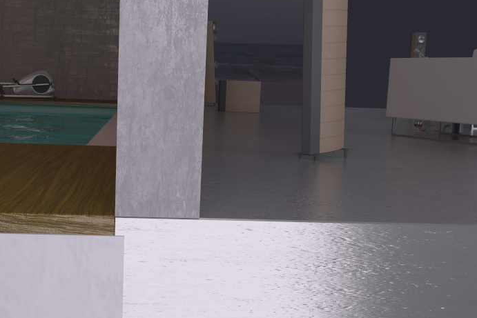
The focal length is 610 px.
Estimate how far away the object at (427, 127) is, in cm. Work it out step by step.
Endpoints: (414, 126), (437, 126)
Actual size ≈ 25.2 cm
Size in the image = 437 - 414 = 23 px
Distance = focal length × actual size / size in the image = 610 × 25.2 / 23 = 668.3 cm
